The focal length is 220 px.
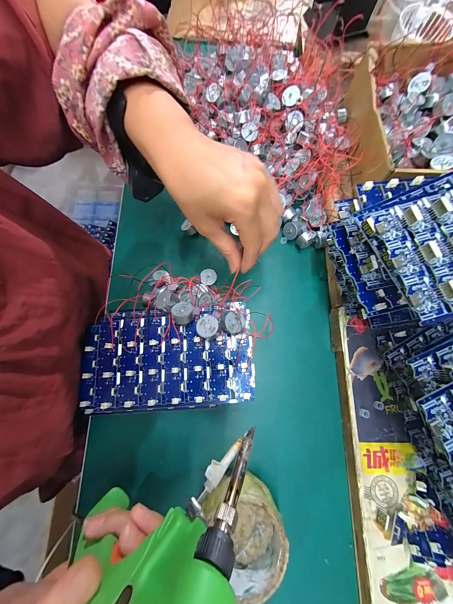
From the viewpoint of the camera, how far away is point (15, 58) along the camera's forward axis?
0.574 feet

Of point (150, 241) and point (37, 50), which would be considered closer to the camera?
point (37, 50)

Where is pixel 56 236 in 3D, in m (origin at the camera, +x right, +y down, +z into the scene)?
(-0.190, -0.073, 0.242)

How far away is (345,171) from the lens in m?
0.308

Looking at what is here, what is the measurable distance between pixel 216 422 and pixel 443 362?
226 millimetres

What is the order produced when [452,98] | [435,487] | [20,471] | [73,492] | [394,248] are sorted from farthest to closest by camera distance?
1. [73,492]
2. [452,98]
3. [435,487]
4. [20,471]
5. [394,248]

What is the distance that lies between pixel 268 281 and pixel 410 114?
11.62 inches

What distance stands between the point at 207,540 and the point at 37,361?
202 millimetres

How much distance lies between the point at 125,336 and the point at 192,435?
139 mm

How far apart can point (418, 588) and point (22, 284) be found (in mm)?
461

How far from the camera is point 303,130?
301 mm

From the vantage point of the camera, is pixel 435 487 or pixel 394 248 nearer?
pixel 394 248

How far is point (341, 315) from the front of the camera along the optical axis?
0.877 ft

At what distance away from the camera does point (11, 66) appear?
6.89 inches

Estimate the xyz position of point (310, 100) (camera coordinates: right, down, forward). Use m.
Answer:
(0.116, -0.277, 0.297)

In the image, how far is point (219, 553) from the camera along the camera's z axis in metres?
0.103

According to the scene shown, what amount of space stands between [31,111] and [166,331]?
24.2cm

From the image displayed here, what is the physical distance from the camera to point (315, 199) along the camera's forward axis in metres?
0.299

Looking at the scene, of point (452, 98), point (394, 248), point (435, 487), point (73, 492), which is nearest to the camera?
point (394, 248)

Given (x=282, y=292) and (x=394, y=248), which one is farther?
(x=282, y=292)

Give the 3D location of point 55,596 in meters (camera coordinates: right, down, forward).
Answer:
(-0.091, 0.156, 0.115)

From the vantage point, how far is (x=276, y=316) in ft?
0.968

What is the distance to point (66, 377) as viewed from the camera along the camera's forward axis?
22.8 cm
